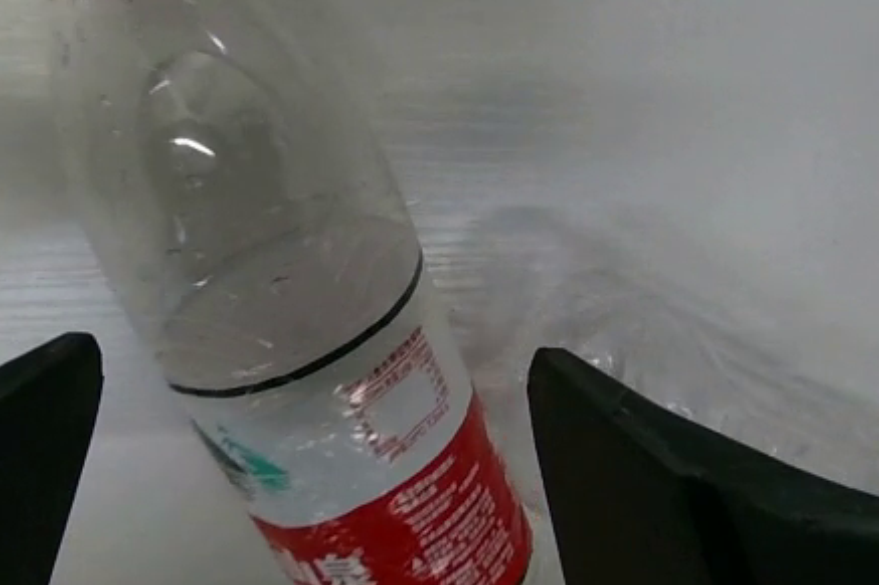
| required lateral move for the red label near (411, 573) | right |
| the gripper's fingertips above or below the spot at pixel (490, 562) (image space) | above |
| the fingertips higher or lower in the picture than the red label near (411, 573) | higher |
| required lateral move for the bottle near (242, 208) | left |
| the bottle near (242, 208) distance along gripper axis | 1.9cm |
